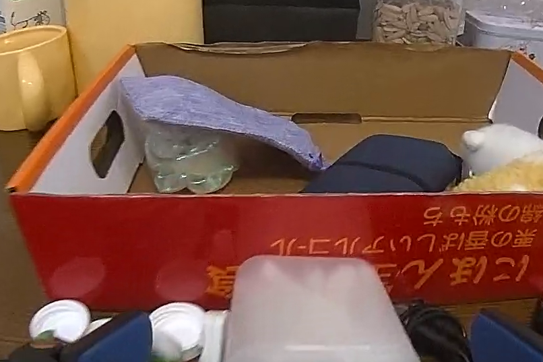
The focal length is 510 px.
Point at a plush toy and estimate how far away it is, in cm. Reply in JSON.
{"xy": [525, 160], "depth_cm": 26.1}
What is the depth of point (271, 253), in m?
0.215
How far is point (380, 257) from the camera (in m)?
0.221
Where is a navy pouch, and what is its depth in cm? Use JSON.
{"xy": [384, 164], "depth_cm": 29.6}
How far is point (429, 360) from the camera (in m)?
0.207
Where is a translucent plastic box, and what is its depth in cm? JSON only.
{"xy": [320, 359], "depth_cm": 14.8}
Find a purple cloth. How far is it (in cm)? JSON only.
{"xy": [215, 113], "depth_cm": 29.5}
